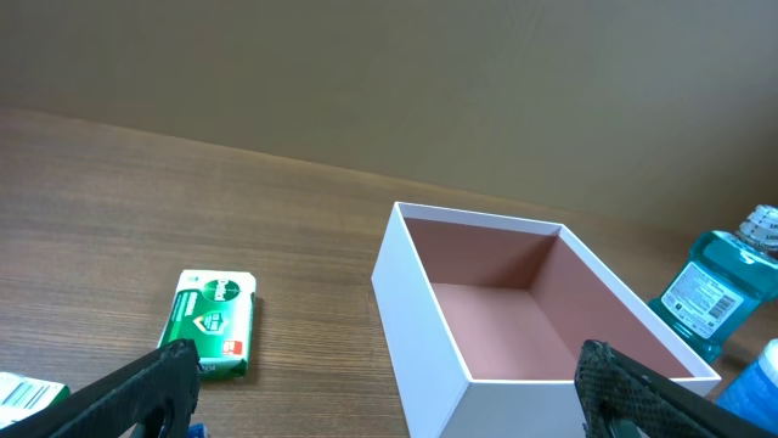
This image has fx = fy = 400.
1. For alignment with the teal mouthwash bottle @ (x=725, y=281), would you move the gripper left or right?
Right.
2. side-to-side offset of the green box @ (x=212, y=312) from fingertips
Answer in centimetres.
Left: 12.6 cm.
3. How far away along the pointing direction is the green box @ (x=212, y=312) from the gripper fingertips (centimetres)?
15.1 cm.
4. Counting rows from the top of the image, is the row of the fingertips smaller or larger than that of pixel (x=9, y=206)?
Larger.
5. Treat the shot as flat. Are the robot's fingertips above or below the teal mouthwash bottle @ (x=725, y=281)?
Below.
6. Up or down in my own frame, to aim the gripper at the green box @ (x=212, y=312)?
Down.
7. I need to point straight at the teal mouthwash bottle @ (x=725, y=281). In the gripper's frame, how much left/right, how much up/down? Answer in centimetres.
Right: 32.7 cm, down: 15.0 cm.
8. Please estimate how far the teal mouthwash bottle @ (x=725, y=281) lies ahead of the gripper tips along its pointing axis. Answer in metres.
0.246 m.
